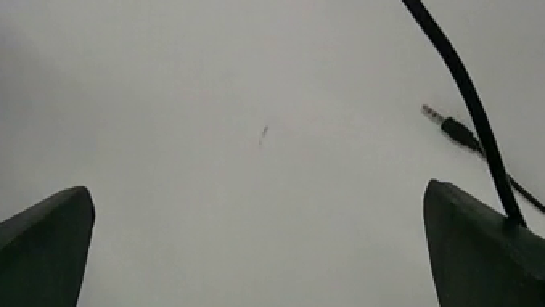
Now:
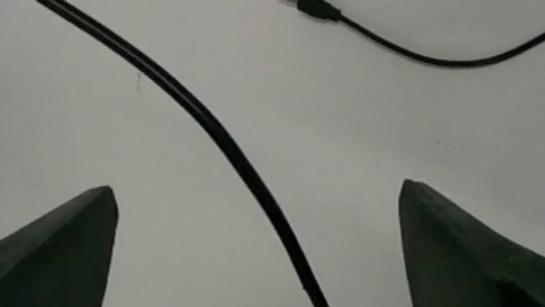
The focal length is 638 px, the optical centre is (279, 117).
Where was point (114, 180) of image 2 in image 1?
[215, 219]
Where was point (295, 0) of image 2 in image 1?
[440, 119]
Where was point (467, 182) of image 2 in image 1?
out of view
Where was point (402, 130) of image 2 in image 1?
hidden
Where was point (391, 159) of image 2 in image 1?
hidden
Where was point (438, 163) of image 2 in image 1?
out of view
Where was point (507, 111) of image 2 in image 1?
out of view
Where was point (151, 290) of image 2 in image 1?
out of view
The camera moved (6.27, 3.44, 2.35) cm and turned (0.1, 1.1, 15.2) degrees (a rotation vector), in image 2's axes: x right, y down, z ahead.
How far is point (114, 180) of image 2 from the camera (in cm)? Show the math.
In image 1: (215, 219)
Lens distortion: small
Corrected for the turn = (215, 219) rotated by (-0.1, -1.1, -15.2) degrees = (232, 235)
Shift in x = 232 − 114 = 118 px
Pixels from centre = 232 − 279 = -47 px
Depth = (focal length × move right − pixels from centre × move ahead) ÷ shift = (638 × 6.27 − (-47) × 2.35) ÷ 118 = (4000.26 − (-110.45)) ÷ 118 = 4110.71 ÷ 118 = 34.8 cm
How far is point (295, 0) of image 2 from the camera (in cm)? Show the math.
In image 1: (440, 119)
Lens distortion: small
Corrected for the turn = (440, 119) rotated by (-0.1, -1.1, -15.2) degrees = (422, 80)
Shift in x = 422 − 295 = 127 px
Pixels from centre = 422 − 279 = 143 px
Depth = (focal length × move right − pixels from centre × move ahead) ÷ shift = (638 × 6.27 − 143 × 2.35) ÷ 127 = (4000.26 − 336.05) ÷ 127 = 3664.21 ÷ 127 = 28.9 cm
